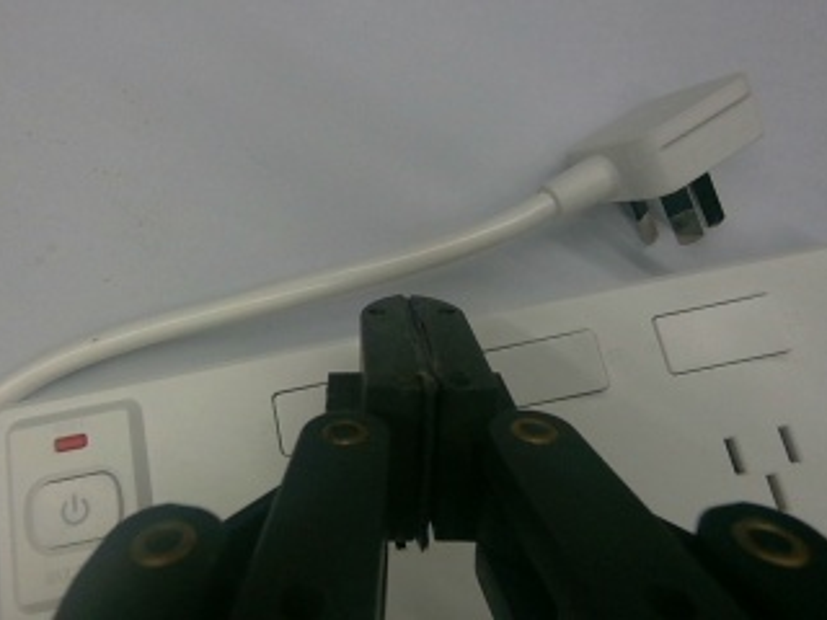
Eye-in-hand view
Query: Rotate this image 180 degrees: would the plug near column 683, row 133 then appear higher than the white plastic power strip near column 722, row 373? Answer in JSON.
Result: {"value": "no"}
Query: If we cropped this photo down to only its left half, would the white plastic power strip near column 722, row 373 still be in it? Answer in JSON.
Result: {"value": "no"}
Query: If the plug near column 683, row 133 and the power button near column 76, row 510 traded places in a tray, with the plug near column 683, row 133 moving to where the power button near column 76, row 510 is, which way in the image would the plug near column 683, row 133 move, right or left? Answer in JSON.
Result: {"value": "left"}
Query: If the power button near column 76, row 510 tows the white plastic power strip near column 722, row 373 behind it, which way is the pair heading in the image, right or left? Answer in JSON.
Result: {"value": "left"}
